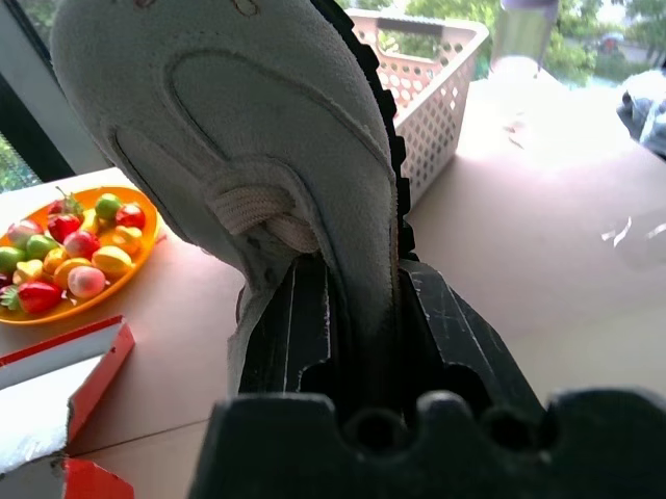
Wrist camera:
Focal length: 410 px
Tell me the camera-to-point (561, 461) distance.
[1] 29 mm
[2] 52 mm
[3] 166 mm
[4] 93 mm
2
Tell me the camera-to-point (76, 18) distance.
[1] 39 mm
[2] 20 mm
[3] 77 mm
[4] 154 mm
3
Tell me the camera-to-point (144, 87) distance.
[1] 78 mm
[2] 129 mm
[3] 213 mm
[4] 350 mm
1
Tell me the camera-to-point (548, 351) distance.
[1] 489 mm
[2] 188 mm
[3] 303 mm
3
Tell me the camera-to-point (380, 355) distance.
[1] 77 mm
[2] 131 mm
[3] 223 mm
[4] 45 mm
1
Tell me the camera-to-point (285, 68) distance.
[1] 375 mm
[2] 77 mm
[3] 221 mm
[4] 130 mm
2
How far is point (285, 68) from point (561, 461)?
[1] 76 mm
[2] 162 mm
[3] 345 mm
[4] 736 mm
1
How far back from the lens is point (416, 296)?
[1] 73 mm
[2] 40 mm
1
